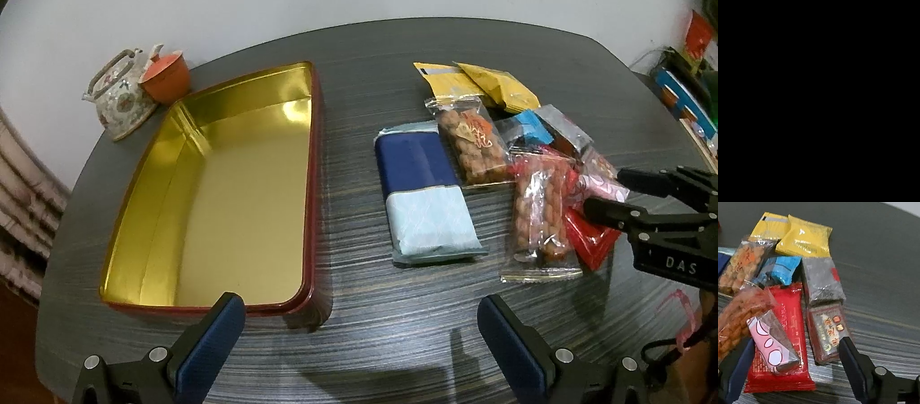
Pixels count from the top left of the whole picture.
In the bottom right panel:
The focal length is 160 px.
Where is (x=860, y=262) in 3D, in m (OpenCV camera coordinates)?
(0.061, -0.057, 0.221)

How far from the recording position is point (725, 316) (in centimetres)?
12.8

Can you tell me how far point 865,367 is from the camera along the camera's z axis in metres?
0.082

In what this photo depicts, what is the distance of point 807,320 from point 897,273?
6.29 inches

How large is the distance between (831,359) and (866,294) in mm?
96

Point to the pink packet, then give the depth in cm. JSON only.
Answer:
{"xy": [769, 342], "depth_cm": 10.8}

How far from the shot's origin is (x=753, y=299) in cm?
13.1

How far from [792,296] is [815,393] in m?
0.098

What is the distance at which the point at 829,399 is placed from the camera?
12.7cm

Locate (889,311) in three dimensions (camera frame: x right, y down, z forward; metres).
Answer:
(0.087, 0.011, 0.183)

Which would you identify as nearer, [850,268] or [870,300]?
[870,300]

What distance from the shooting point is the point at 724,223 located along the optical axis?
0.813 feet

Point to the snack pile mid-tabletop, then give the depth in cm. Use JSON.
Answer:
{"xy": [823, 282], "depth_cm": 15.8}

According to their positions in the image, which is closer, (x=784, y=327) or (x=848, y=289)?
(x=784, y=327)

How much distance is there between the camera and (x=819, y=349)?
132 millimetres

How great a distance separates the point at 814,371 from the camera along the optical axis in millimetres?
139

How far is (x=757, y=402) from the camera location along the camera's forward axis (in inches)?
4.57

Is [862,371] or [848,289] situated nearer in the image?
[862,371]

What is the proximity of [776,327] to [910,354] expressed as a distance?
0.493ft
